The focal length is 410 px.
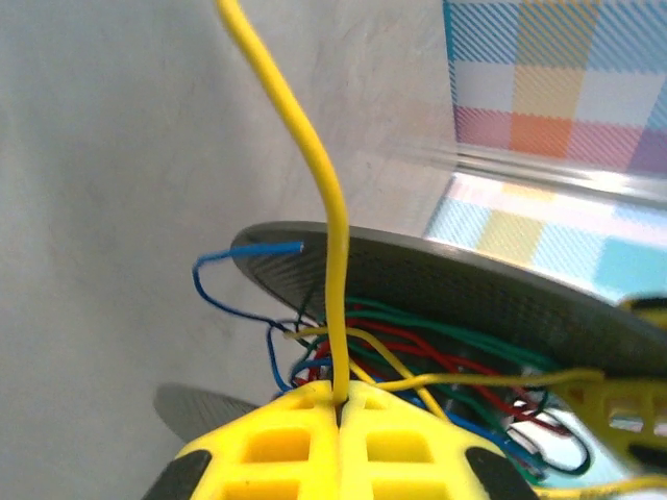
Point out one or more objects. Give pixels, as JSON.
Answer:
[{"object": "thin yellow cable", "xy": [337, 302]}]

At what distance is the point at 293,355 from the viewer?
1.431 ft

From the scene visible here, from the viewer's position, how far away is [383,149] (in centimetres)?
46.9

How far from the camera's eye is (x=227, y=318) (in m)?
0.330

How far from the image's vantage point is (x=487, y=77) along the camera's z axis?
0.608 meters

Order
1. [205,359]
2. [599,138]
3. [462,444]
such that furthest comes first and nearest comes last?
[599,138]
[205,359]
[462,444]

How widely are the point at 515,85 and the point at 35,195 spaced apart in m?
0.617

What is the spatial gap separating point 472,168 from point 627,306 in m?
0.661

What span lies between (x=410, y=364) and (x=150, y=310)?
0.605 feet

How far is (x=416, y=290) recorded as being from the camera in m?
0.130

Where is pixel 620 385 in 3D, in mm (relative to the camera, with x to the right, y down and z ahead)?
(90, 41, 125)

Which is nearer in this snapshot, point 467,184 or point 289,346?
point 289,346

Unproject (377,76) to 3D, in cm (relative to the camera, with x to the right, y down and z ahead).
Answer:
(5.0, -17.7, 41.3)

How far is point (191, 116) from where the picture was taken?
0.247 meters

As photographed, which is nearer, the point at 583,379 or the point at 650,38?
the point at 583,379

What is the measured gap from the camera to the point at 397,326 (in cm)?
15.3

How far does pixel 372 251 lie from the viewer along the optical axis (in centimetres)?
11.7

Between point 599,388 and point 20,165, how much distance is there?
0.801ft
